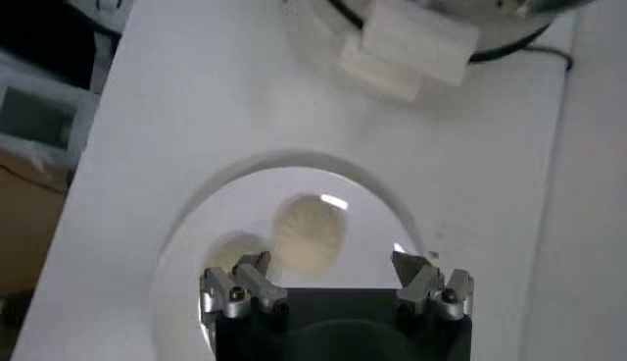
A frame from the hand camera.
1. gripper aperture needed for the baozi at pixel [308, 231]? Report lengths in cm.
8.6cm
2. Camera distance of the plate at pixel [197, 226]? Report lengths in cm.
35.9cm
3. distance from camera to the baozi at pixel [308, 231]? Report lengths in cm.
39.2cm
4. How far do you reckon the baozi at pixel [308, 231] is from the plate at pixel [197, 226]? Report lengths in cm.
12.8cm
